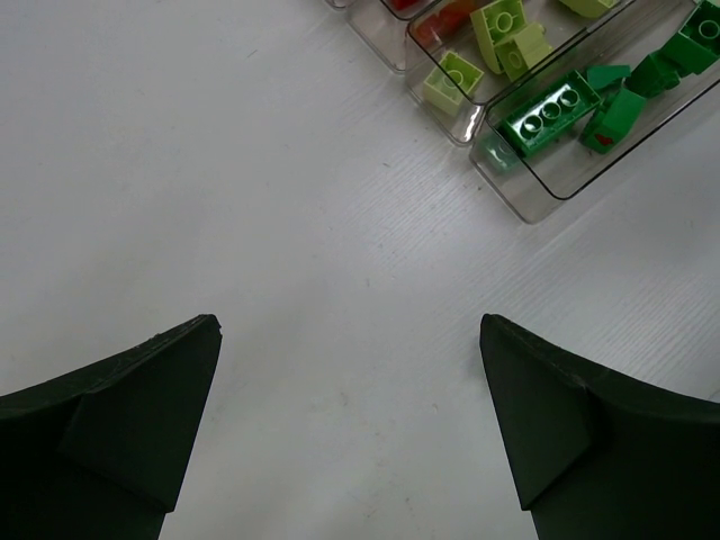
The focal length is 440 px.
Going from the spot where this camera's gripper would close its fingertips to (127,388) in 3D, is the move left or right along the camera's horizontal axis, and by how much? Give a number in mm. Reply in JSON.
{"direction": "left", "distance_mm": 45}

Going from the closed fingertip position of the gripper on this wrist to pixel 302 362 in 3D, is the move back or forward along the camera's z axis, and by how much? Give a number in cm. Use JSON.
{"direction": "forward", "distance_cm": 17.1}

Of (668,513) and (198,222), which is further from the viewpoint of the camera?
(198,222)

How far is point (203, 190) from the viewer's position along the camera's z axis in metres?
0.345

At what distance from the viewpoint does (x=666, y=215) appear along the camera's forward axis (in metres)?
0.322

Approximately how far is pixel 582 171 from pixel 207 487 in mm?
359

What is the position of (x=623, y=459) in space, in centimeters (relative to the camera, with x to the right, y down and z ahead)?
(4.1, 2.9, 6.8)

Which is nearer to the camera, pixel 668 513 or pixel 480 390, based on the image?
pixel 668 513

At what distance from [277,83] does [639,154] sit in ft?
0.944

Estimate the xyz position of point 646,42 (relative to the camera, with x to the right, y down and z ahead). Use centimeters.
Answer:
(22.3, -18.5, 34.3)

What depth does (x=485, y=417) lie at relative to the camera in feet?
1.009

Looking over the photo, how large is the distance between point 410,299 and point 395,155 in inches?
4.43

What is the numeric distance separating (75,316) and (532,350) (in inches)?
13.70

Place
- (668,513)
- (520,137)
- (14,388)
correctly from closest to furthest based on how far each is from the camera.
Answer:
(668,513) < (520,137) < (14,388)

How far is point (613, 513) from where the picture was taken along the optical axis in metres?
0.074

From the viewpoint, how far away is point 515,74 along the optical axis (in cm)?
32.7

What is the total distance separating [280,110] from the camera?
35.2cm

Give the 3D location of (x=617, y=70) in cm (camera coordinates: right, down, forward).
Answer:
(18.9, -15.3, 32.4)

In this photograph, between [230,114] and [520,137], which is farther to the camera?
[230,114]

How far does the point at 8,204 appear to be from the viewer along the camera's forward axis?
0.353m

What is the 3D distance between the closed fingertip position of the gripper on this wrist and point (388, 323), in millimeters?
175

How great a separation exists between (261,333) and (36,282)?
185mm

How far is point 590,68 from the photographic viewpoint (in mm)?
326

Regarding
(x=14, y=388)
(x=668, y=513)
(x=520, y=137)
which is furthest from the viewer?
(x=14, y=388)

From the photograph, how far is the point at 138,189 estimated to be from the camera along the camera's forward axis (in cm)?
34.8

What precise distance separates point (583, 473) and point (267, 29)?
1.285ft

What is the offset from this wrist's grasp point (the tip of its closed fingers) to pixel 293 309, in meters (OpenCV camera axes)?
(-0.046, 0.009, 0.178)
